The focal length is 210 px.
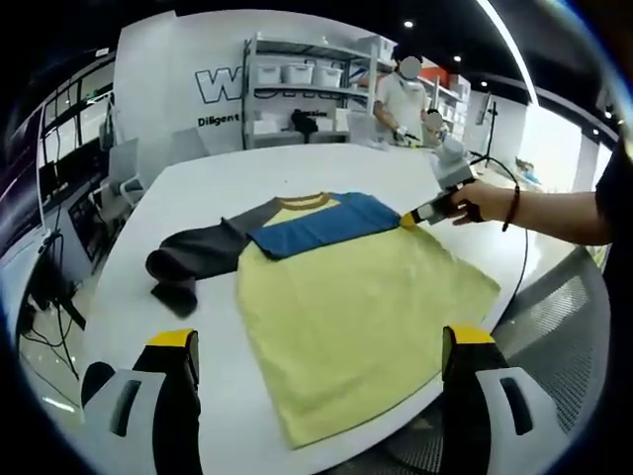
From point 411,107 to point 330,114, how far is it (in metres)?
1.34

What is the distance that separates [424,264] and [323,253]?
166 millimetres

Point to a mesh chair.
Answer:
(564,318)

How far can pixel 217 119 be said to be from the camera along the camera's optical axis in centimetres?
204.8

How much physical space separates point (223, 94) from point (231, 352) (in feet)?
9.06

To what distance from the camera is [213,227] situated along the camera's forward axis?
1.178 ft

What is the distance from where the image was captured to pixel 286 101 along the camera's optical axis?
235.0 cm

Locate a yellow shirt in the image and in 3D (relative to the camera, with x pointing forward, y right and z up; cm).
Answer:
(347, 306), at (24.4, 3.2, -8.4)

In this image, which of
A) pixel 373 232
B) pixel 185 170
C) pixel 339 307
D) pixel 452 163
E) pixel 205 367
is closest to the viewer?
pixel 205 367

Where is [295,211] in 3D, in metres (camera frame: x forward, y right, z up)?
(0.431, -0.055, 0.053)

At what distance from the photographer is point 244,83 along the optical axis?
6.330 feet

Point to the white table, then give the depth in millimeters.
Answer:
(227, 178), 614 millimeters

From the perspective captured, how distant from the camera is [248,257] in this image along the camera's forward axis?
0.30m

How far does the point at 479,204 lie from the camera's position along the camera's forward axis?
0.26m

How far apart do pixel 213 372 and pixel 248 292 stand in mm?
114

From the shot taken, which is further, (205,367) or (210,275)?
(210,275)

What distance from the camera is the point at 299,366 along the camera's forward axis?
17.7 cm

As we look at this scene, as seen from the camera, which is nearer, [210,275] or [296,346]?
[296,346]

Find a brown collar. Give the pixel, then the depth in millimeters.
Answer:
(305, 202), 468 millimeters

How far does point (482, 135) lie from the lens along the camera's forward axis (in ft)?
5.21

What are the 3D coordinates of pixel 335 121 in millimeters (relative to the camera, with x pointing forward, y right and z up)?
(2302, 176, 1423)
